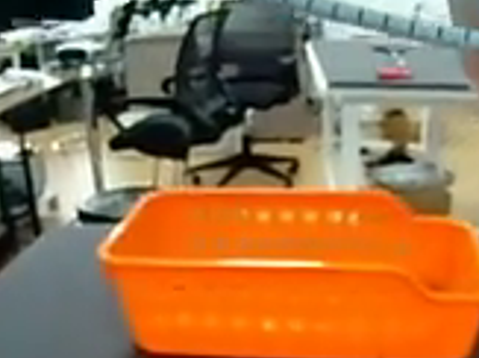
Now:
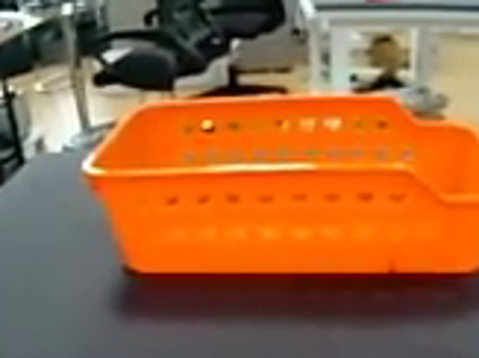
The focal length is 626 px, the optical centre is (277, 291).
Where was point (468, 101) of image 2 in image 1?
[475, 178]
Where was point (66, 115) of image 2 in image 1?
[80, 176]
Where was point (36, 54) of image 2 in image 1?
[54, 111]
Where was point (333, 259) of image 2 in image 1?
[327, 348]
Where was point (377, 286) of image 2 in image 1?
out of view
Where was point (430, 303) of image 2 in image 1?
out of view
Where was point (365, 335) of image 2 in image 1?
out of view
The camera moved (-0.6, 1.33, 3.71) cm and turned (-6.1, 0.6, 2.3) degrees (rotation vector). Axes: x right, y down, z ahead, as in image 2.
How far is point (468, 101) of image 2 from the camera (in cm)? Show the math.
Same point in image 1: (475, 178)
Lens distortion: too large to triangulate
Estimated depth ~ 306.0 cm
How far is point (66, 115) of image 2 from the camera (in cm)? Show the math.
Same point in image 1: (80, 176)
Lens distortion: too large to triangulate
Estimated depth ~ 321.7 cm
